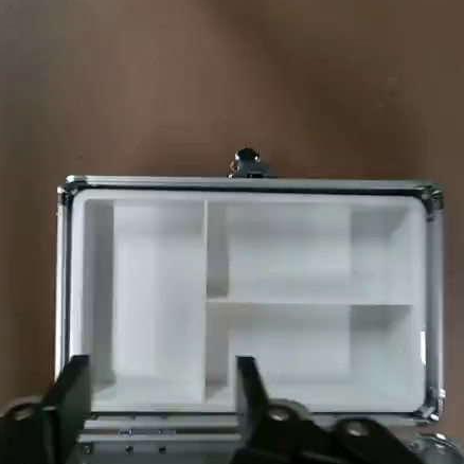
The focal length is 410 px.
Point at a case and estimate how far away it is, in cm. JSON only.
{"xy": [313, 277], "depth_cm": 30.2}
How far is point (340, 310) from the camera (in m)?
0.303
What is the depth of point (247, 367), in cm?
13.5
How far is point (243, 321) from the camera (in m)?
0.300
